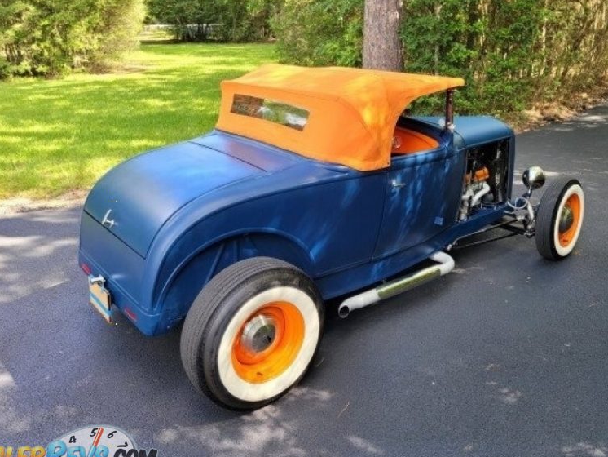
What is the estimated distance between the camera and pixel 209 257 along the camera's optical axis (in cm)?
294

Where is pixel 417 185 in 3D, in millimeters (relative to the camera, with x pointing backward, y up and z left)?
(-3625, 290, -770)

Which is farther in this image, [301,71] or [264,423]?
[301,71]

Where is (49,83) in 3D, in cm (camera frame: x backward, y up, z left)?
(-1440, 377, 660)

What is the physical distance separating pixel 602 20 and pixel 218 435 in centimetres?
1412

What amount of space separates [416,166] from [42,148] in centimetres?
642

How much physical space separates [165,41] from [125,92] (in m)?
22.3

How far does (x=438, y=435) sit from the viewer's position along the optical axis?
265 cm

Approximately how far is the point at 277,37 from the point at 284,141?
12.9 metres

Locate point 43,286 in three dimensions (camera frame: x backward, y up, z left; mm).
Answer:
(-4223, -434, 1952)

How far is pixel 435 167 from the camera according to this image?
3.71 metres

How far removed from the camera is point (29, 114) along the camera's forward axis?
10437mm

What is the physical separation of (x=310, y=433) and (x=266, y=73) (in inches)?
101

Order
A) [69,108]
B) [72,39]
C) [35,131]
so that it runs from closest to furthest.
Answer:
[35,131] → [69,108] → [72,39]

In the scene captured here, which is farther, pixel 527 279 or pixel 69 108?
pixel 69 108

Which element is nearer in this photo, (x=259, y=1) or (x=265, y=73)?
(x=265, y=73)

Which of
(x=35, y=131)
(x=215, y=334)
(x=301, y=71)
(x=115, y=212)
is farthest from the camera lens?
(x=35, y=131)

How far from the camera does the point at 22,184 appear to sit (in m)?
6.48

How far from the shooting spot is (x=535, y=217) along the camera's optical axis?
14.4 feet

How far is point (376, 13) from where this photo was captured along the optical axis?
319 inches

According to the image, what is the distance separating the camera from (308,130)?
134 inches

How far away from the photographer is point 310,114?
3.41m

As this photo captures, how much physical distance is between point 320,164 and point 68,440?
1.95 meters
